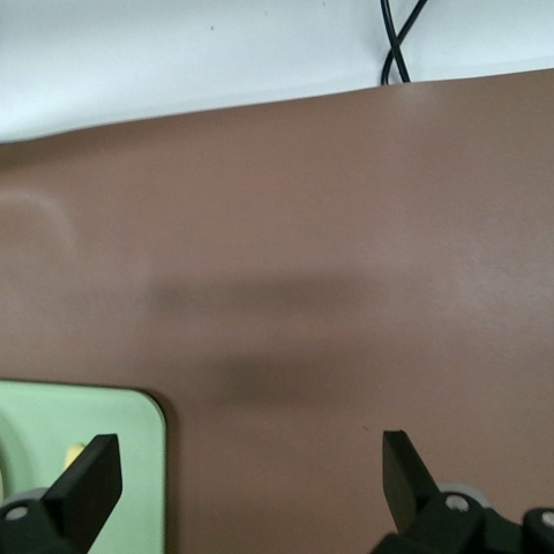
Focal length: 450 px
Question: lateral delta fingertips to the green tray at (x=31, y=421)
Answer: 23.6 centimetres left to line up with the green tray.

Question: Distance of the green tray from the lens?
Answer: Its depth is about 44.1 centimetres.

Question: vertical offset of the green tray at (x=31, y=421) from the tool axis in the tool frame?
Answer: For the arm to point straight at the green tray at (x=31, y=421), its up/down shift in gripper coordinates is 11.4 centimetres down.

